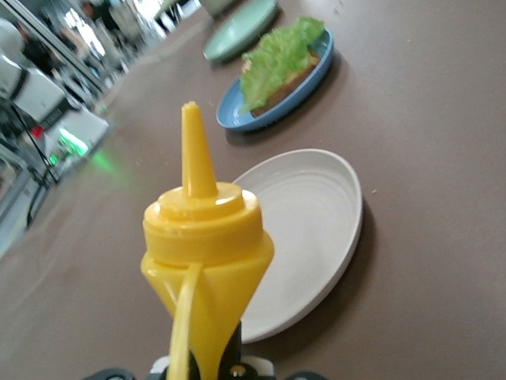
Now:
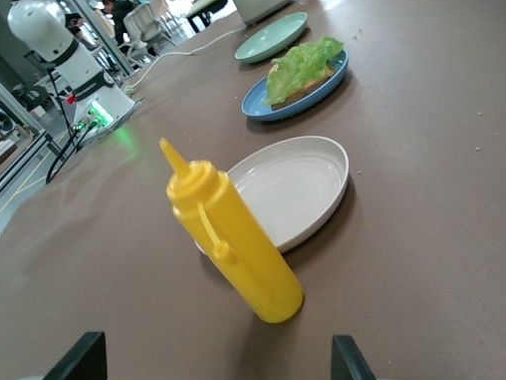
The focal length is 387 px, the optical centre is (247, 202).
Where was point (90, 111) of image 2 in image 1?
[60, 141]
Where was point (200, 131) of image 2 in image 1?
[177, 150]
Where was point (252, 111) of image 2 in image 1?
[230, 121]
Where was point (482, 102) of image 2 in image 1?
out of view
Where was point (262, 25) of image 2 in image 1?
[230, 14]
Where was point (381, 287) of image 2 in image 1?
out of view
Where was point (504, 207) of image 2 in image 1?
out of view
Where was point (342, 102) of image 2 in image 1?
[334, 95]
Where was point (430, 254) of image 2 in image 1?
out of view
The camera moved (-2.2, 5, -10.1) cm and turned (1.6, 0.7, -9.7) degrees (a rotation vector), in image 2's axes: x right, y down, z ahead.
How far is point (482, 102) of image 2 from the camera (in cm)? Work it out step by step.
In image 1: out of view, so can't triangulate
Depth by eye ~ 40.7 cm
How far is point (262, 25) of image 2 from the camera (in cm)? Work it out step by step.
In image 1: (230, 14)
Lens distortion: small
With the camera's turn undone = (230, 14) rotated by (-1.6, -0.7, 9.7) degrees = (256, 27)
Shift in x = 256 - 262 = -6 px, too small to triangulate
Depth by eye ~ 120.1 cm
